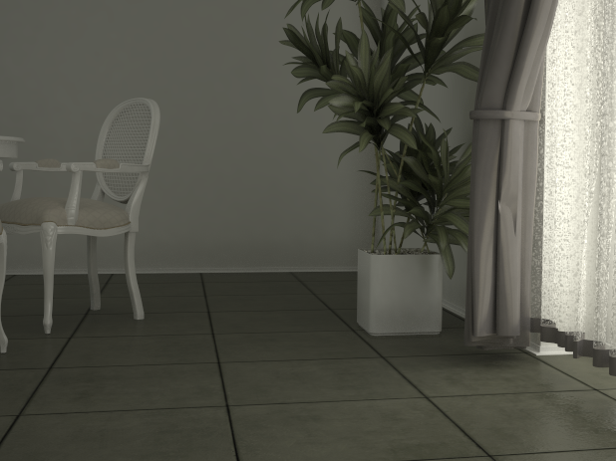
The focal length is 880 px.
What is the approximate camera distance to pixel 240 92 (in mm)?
6180

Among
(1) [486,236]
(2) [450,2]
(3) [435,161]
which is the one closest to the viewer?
(1) [486,236]

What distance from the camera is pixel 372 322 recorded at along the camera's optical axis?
382cm

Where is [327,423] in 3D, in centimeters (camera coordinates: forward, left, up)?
(249, -6, -54)

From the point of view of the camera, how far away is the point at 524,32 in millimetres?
2942

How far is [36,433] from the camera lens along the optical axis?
2.42 meters

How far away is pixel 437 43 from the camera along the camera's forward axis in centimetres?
349

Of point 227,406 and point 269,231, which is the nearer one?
point 227,406

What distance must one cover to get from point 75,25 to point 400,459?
4643 millimetres

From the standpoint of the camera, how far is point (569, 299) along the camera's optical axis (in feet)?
9.79

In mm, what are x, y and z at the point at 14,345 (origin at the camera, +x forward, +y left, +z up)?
(3614, 1152, -454)

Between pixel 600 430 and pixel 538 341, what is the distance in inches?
42.1

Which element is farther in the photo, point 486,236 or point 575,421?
point 486,236

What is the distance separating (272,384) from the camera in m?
2.95

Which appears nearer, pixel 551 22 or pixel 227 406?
pixel 227 406

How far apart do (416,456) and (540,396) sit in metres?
0.74

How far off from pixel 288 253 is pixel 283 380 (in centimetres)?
332

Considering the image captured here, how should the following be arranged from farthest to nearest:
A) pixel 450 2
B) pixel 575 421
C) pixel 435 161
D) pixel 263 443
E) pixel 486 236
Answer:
pixel 435 161, pixel 450 2, pixel 486 236, pixel 575 421, pixel 263 443

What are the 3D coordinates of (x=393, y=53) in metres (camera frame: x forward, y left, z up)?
(4.12, -0.40, 0.84)

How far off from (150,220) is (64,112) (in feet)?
3.01

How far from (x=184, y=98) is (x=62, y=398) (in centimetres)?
364

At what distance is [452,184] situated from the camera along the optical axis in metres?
3.72

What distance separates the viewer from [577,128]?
9.65 feet
